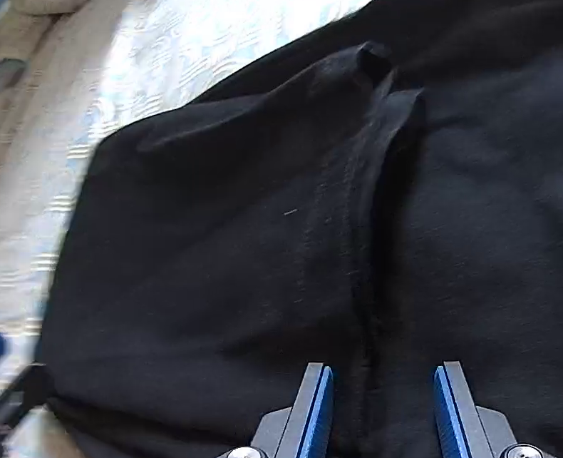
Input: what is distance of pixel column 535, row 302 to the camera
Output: 11.7 centimetres
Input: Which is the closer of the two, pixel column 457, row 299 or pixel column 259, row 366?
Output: pixel column 457, row 299
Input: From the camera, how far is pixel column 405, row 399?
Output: 13.3 centimetres
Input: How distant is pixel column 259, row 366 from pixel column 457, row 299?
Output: 8.2 centimetres
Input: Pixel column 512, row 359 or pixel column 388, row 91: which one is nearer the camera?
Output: pixel column 512, row 359
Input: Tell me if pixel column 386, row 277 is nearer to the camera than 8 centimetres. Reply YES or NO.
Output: NO
